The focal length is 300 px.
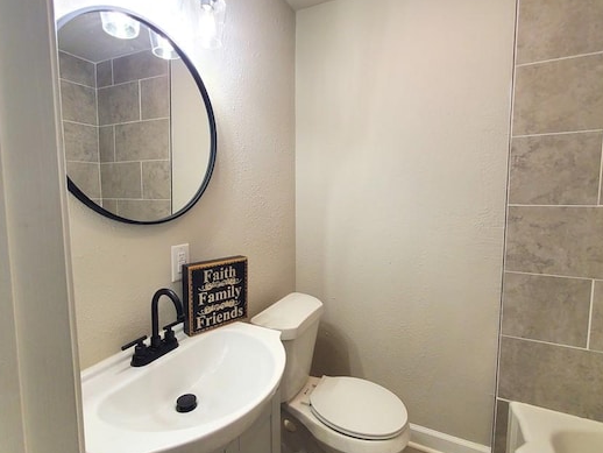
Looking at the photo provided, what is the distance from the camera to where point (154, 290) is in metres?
0.99

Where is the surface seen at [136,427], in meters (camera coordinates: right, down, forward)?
(-0.43, 0.52, 0.76)

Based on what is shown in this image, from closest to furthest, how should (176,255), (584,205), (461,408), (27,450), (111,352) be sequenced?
(27,450)
(111,352)
(176,255)
(584,205)
(461,408)

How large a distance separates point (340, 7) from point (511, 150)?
43.7 inches

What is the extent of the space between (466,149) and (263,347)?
1.24 m

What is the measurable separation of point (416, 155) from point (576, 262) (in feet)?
2.51

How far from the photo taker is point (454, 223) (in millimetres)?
1506

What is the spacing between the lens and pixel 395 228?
1.62 metres

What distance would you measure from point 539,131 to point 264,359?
1.39 meters

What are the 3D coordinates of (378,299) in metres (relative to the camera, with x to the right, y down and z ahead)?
(0.41, 0.40, 1.68)

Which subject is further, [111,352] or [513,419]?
[513,419]

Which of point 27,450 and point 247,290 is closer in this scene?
point 27,450

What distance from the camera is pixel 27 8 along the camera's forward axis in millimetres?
288

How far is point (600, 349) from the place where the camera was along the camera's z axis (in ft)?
4.23

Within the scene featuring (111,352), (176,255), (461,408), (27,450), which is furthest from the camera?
(461,408)

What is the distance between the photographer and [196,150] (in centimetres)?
113

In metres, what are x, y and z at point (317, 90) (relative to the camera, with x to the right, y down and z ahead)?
(0.08, -0.76, 1.72)

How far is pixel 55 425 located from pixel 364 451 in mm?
1129

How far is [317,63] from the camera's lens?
1.71 metres

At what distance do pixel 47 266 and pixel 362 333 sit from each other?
1.64m

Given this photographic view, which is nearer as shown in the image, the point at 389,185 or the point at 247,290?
the point at 247,290

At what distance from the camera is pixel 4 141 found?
0.27m

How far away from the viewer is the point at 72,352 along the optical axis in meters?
0.34
